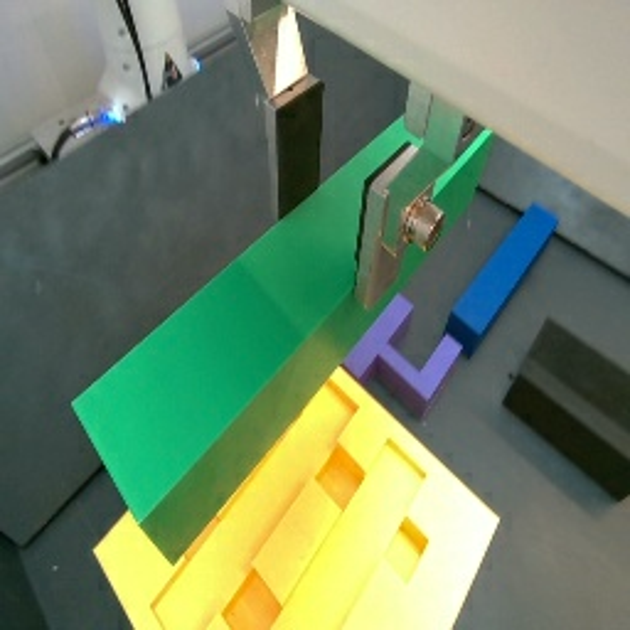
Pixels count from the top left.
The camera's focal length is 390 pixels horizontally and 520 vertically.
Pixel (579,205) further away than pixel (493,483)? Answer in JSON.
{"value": true}
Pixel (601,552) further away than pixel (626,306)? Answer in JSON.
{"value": false}
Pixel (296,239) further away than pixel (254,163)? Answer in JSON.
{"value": false}
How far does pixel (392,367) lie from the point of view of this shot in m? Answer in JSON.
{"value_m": 0.40}
